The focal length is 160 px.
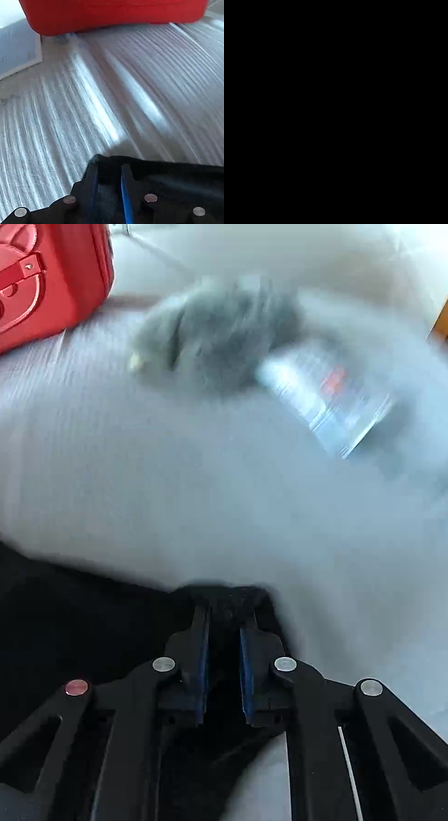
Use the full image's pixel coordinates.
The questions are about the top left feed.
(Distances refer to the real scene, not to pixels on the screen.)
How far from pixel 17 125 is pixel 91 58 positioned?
0.12m

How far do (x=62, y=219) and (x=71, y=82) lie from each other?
0.15m

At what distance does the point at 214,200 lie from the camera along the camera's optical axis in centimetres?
10.9

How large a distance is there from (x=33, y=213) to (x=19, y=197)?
75 millimetres

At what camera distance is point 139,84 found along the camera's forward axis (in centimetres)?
17.3

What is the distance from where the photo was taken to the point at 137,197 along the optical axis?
7.6 cm

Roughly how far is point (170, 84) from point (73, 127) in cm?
11.6

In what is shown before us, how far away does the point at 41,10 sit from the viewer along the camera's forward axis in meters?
0.17

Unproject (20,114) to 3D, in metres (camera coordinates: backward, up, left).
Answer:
(-0.157, -0.001, 0.100)

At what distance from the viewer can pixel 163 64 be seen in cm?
18.6

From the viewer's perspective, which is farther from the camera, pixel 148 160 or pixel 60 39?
pixel 60 39

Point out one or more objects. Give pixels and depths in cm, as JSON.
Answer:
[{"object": "bed", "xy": [58, 120], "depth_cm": 15.2}, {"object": "black garment", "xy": [214, 193], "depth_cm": 11.0}]

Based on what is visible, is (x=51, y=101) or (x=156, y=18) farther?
(x=156, y=18)

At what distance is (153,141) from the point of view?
0.458 feet

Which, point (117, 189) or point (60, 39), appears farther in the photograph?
point (60, 39)

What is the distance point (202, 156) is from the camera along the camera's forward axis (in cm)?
13.1

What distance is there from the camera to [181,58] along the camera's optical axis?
0.19 meters

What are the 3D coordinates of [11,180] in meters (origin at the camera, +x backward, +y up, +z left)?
(-0.121, -0.063, 0.096)
